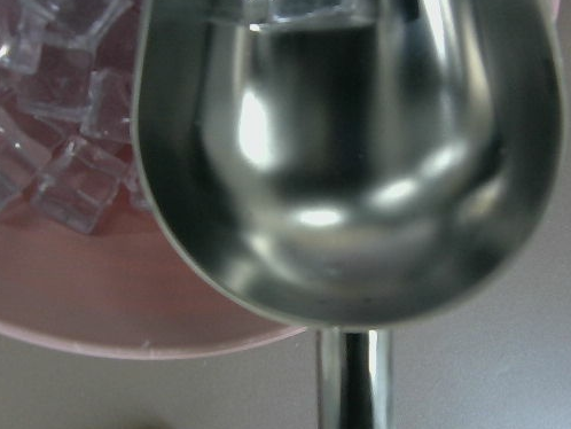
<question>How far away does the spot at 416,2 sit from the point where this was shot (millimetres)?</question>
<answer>130 millimetres.</answer>
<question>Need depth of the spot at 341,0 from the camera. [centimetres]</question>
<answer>13.1 centimetres.</answer>
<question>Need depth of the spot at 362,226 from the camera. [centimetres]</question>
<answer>13.1 centimetres.</answer>
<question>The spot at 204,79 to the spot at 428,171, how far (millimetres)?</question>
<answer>60 millimetres.</answer>
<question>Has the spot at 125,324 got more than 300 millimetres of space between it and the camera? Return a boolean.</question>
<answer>False</answer>
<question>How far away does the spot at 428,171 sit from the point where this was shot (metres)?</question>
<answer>0.132 metres.</answer>
